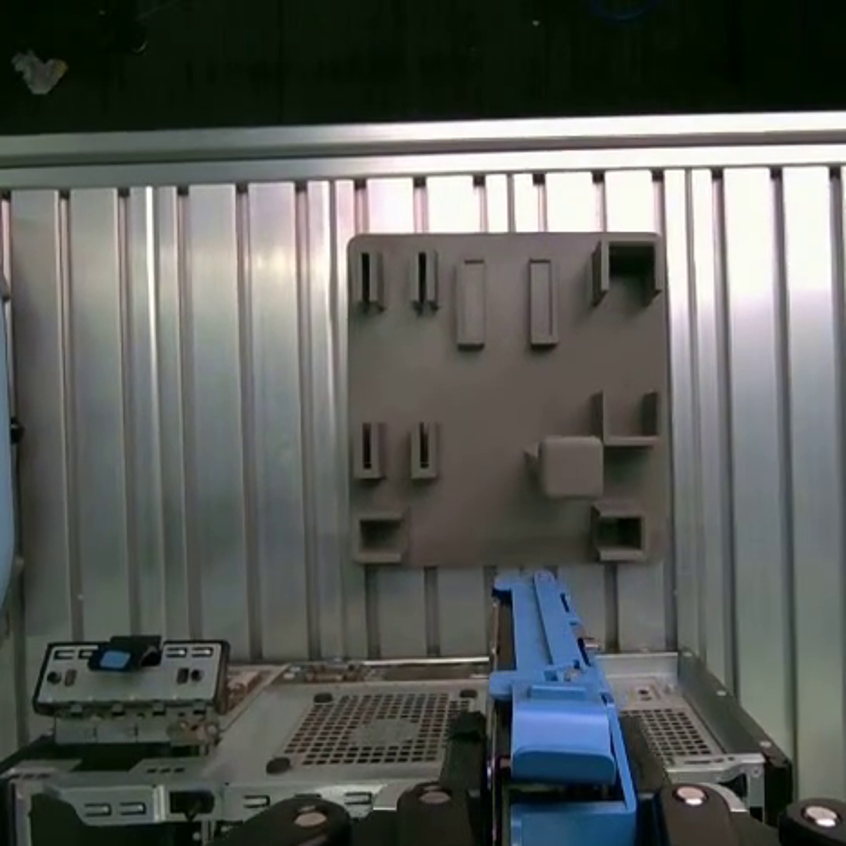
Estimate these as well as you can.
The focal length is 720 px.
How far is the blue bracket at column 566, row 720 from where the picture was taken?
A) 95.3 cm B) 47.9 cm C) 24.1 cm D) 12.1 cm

D

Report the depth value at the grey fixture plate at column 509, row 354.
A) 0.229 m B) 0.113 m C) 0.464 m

C

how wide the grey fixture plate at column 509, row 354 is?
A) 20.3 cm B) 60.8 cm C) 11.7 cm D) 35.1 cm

A

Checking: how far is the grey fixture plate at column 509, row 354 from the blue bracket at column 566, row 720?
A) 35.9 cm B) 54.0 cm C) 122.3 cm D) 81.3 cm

A

